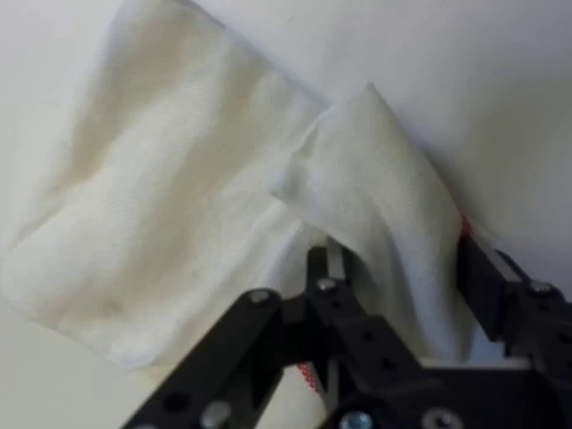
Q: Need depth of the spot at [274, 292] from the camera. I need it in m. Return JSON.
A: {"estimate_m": 0.120}
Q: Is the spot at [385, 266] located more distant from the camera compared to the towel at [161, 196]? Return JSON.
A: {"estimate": false}
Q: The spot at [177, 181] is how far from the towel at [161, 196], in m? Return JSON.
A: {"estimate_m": 0.010}
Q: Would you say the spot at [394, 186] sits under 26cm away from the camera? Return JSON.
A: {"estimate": true}
